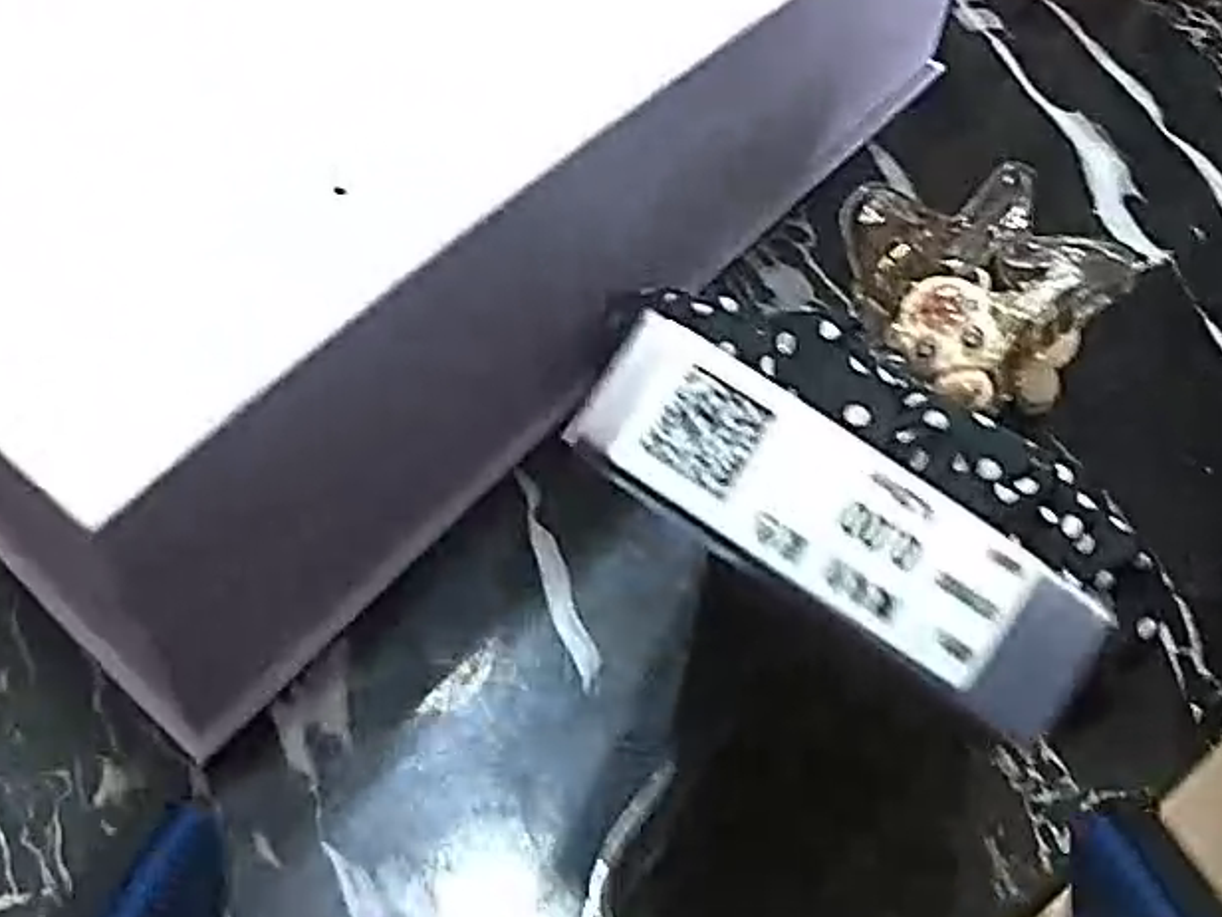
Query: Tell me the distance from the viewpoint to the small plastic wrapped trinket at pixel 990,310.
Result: 7.4 inches
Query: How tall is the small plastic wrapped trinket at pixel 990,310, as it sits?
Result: 1.3 inches
